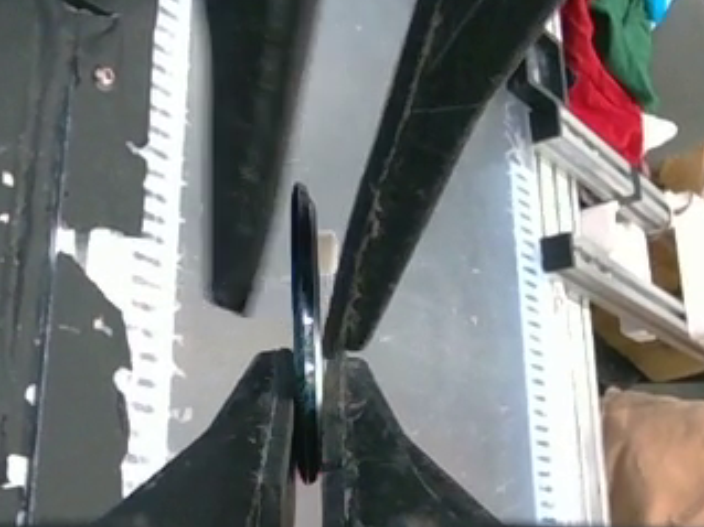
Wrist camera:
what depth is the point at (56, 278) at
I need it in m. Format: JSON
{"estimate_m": 0.384}
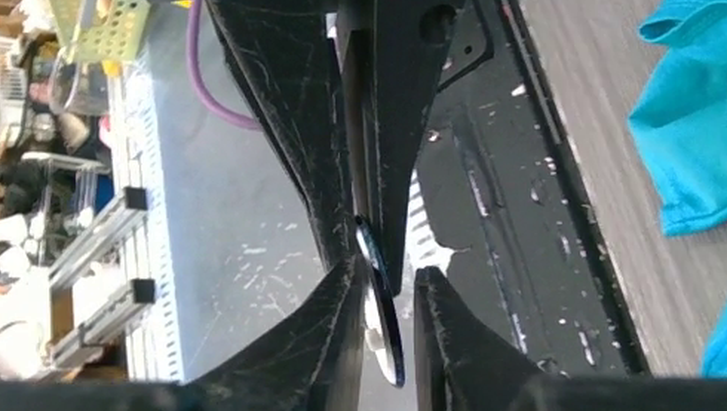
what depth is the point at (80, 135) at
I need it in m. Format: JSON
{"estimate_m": 2.726}
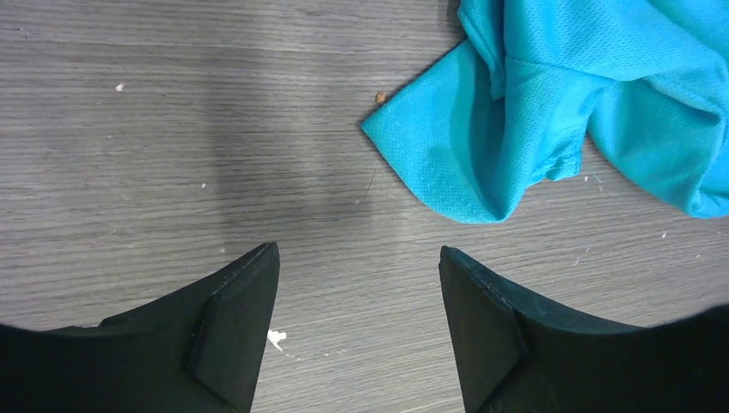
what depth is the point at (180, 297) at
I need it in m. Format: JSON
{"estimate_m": 0.091}
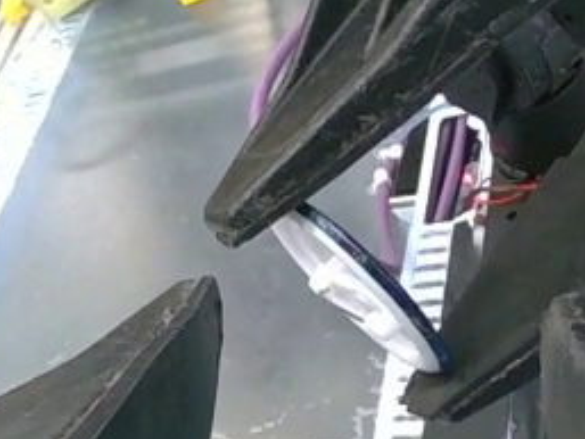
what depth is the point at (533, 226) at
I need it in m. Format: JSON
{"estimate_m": 0.181}
